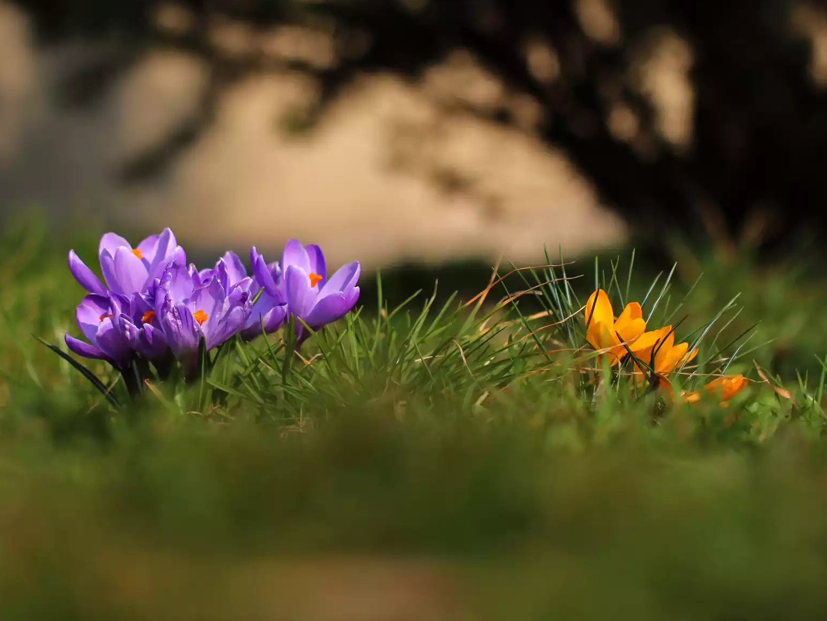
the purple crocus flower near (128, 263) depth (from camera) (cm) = 83
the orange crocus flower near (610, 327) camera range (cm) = 86
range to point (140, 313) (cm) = 81
